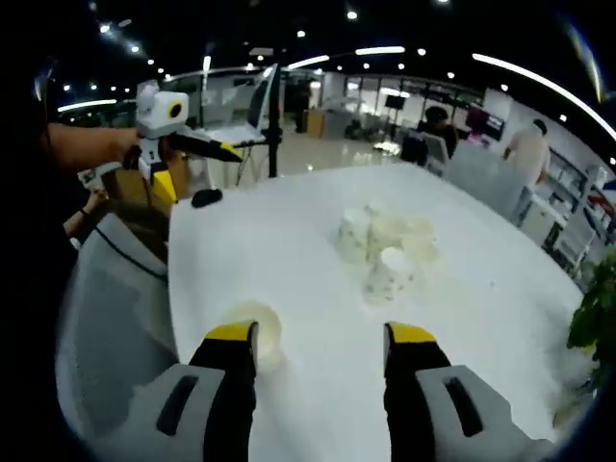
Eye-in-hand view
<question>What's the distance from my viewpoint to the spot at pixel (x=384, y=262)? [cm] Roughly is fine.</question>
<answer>roughly 28 cm</answer>
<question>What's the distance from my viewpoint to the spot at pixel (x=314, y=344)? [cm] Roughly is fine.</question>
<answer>roughly 25 cm</answer>
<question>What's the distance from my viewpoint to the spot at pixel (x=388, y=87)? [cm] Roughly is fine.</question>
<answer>roughly 417 cm</answer>
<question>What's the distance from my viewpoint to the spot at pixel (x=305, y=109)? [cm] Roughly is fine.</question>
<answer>roughly 491 cm</answer>
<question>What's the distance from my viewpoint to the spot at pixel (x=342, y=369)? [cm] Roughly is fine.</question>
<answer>roughly 22 cm</answer>
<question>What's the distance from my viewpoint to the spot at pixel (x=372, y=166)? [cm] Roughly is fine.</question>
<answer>roughly 92 cm</answer>
